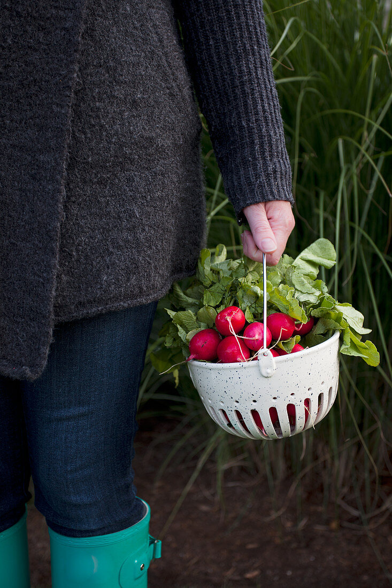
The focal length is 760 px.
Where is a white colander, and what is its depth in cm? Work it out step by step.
Location: (270, 388)
Opposite edges: (202, 400), (338, 376)
Apparent size = sqrt((338 - 202)^2 + (400 - 376)^2) = 138 px
True size: about 18.5 cm
Distance = focal length * true size / apparent size = 760 * 18.5 / 138 = 101.9 cm
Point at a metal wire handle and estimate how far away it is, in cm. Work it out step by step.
Location: (264, 301)
Opposite edges: (263, 254), (264, 348)
Apparent size = sqrt((264 - 263)^2 + (348 - 254)^2) = 94 px
True size: about 12.5 cm
Distance = focal length * true size / apparent size = 760 * 12.5 / 94 = 101.1 cm
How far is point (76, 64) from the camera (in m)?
0.89
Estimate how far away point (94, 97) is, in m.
0.92
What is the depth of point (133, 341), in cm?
102.6
